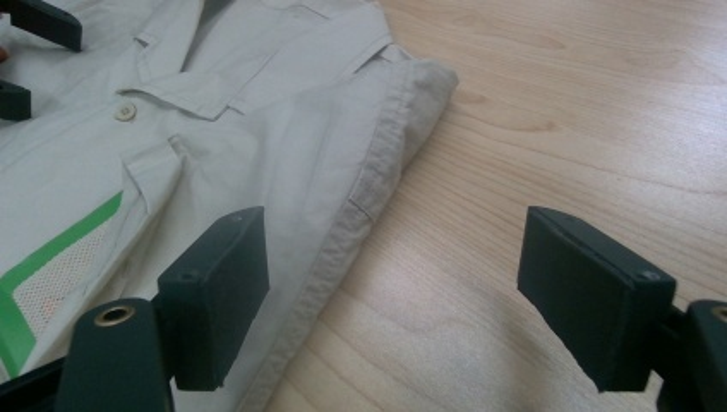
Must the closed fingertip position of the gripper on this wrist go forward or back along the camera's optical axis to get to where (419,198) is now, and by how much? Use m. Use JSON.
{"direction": "forward", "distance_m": 0.035}

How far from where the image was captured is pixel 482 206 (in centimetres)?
14.1

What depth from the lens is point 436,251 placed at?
0.132 meters

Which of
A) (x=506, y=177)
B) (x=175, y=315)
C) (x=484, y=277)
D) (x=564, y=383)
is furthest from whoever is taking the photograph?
(x=506, y=177)

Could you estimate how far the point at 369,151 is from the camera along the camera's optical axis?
0.123 meters

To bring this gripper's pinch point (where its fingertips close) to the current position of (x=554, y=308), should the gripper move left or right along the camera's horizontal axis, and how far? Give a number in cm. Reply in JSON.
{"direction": "right", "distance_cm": 3.4}

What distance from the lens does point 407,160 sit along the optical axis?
0.142 m

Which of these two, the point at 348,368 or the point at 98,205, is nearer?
the point at 348,368

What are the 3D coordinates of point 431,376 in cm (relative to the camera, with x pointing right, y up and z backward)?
(2.0, -5.0, -10.9)

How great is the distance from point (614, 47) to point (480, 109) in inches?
3.18

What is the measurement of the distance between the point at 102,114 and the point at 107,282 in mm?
106

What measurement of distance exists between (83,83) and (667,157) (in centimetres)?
30.6

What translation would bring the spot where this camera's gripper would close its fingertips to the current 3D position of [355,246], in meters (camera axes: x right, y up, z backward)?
(-0.011, -0.005, -0.009)

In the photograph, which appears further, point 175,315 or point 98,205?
point 98,205

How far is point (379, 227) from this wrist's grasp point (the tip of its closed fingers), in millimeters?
29

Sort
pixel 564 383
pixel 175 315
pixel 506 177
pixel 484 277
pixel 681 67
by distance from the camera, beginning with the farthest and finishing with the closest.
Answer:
1. pixel 681 67
2. pixel 506 177
3. pixel 484 277
4. pixel 564 383
5. pixel 175 315

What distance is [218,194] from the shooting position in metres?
0.145

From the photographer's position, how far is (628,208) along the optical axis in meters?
0.132

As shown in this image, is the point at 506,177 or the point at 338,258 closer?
the point at 338,258

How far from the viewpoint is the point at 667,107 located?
0.157m

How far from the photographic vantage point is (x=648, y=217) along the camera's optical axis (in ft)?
0.422

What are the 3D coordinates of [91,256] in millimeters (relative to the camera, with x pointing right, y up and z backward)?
(-109, -20, -148)

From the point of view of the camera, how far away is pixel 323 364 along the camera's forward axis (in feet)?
0.377

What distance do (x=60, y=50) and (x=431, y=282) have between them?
1.005 ft

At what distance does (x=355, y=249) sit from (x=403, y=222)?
1.07 inches

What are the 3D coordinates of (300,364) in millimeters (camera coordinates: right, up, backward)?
(-19, -49, -116)
